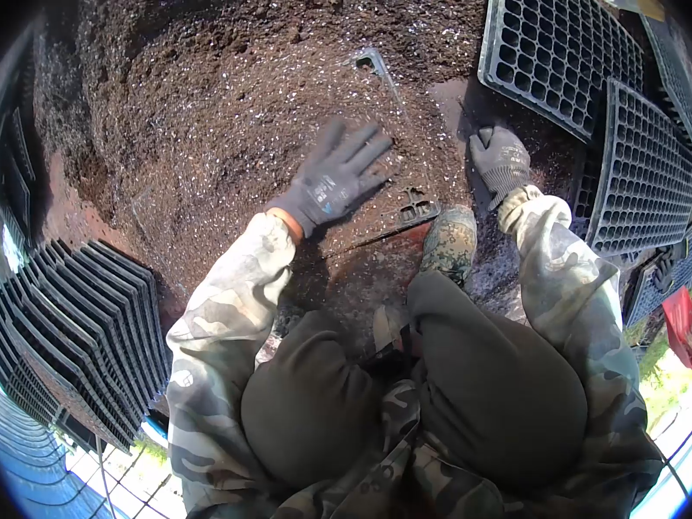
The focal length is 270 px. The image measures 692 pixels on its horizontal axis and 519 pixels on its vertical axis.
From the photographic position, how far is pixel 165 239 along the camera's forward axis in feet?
1.442

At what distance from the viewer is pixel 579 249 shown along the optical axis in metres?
0.209

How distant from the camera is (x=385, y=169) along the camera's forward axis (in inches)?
13.17

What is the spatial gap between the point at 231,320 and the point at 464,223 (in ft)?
1.196

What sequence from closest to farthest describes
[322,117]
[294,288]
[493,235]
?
1. [322,117]
2. [493,235]
3. [294,288]

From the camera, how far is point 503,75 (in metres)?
0.199

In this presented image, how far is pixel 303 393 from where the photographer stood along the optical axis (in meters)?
0.191

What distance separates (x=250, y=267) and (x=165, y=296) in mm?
470

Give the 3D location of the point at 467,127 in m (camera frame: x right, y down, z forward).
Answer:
(0.192, -0.210, 0.354)

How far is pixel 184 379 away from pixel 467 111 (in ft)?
1.670

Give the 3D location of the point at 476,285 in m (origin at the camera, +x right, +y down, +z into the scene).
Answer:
(0.273, 0.055, 0.508)

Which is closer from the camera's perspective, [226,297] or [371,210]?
[226,297]

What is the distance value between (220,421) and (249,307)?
130 mm

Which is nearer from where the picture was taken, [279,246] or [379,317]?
[279,246]

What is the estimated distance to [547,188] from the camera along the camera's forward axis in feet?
1.258

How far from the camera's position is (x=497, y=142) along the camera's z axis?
0.288 meters

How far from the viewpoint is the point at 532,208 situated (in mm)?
260

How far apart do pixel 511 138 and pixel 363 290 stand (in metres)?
0.384

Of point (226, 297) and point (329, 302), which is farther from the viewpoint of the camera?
point (329, 302)

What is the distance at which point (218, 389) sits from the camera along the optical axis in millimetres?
199

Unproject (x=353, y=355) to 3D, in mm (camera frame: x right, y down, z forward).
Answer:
(16, 235, 625)

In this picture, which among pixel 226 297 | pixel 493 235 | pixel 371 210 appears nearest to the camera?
pixel 226 297

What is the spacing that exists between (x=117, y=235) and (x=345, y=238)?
1.961 feet
